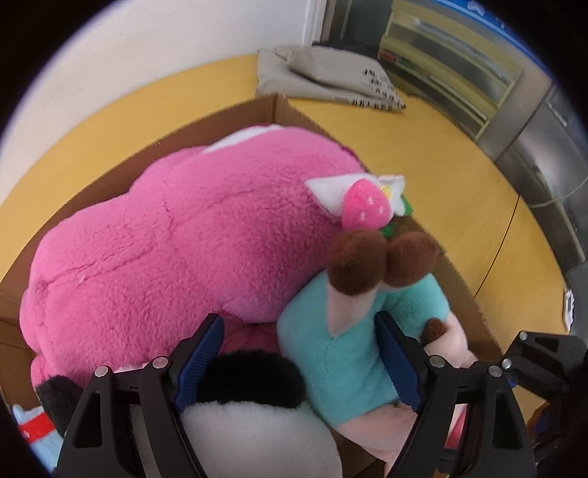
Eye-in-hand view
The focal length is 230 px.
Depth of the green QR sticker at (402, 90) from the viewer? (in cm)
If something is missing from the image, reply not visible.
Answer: not visible
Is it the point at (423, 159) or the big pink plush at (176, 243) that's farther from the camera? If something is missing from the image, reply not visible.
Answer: The point at (423, 159)
